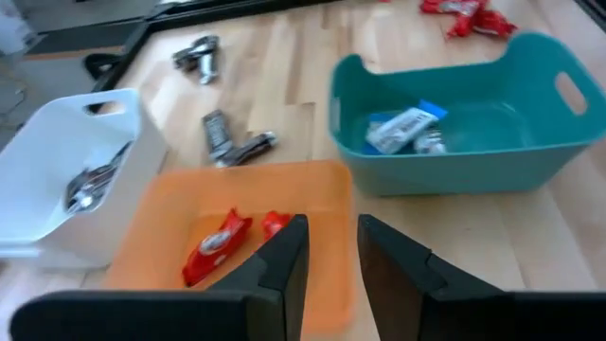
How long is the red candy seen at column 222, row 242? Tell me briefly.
Maybe 7.3 centimeters.
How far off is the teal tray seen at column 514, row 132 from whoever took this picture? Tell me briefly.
The teal tray seen at column 514, row 132 sits about 30.8 centimeters away.
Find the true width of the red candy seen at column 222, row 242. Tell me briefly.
I'd say 2.7 centimeters.
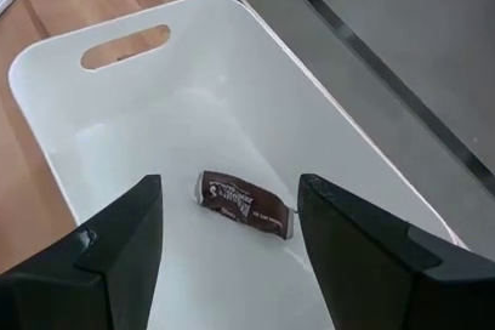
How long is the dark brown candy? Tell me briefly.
Maybe 6.0 centimeters.
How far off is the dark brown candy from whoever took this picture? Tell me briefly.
The dark brown candy sits about 23.0 centimeters away.
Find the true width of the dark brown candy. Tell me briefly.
I'd say 2.3 centimeters.
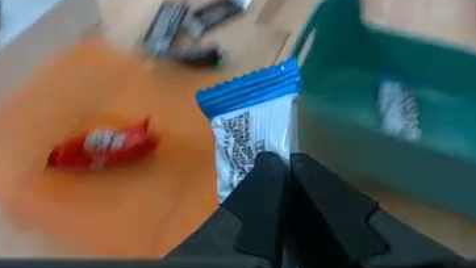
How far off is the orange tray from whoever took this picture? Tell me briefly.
The orange tray sits about 29.6 centimeters away.
